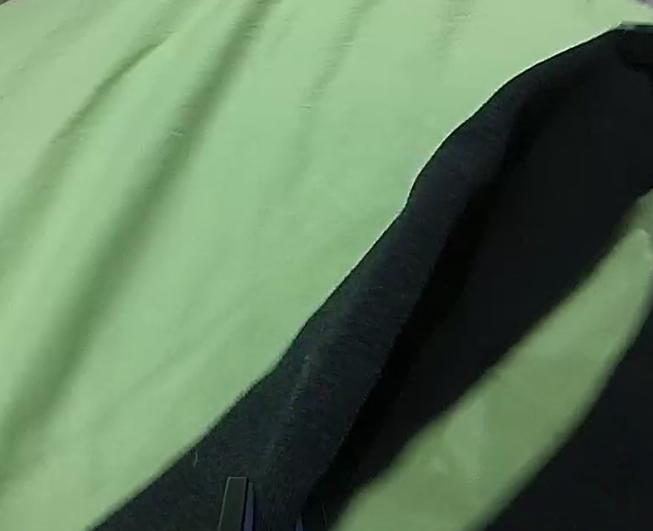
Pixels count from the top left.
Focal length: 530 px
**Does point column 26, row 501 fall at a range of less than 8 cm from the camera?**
no

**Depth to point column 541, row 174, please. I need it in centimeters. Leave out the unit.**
23.5

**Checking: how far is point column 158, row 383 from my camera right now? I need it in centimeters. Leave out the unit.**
20.1

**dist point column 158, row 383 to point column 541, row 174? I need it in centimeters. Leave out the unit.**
19.5

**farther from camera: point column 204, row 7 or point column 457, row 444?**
point column 204, row 7

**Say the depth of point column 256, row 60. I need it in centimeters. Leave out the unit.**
30.8

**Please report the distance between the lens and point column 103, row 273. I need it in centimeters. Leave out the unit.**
21.8

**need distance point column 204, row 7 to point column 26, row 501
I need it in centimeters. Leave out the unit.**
31.2

